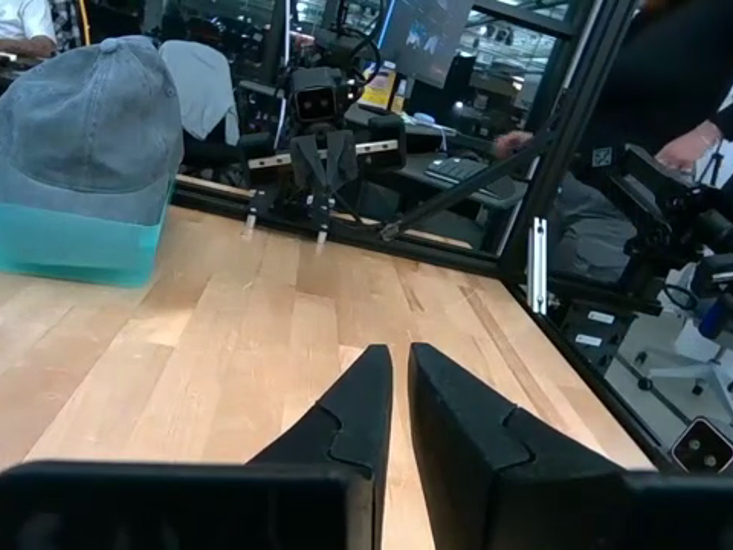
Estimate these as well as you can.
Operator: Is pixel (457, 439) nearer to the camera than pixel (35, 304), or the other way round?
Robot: Pixel (457, 439)
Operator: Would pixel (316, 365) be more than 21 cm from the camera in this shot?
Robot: Yes
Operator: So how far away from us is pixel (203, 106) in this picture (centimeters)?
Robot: 339.5 cm
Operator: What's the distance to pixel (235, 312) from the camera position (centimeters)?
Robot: 48.1 cm
